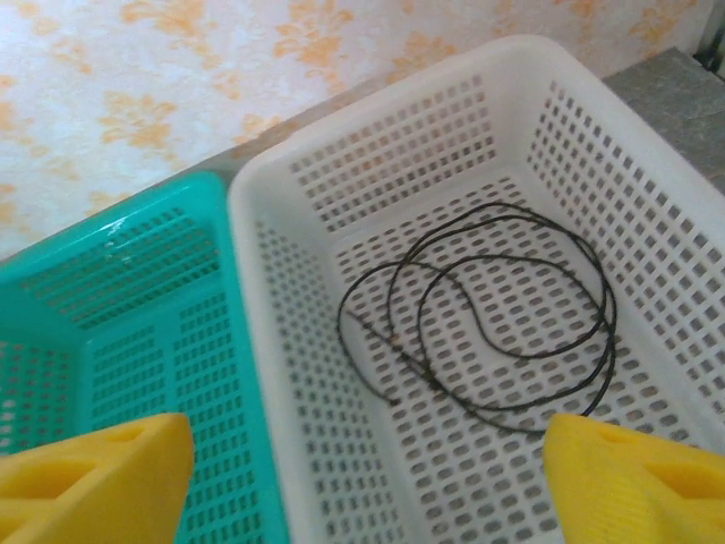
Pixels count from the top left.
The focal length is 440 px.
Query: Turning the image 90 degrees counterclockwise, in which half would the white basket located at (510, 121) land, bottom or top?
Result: top
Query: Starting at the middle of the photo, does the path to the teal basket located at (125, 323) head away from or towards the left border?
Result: towards
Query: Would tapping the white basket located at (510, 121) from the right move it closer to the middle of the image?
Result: yes
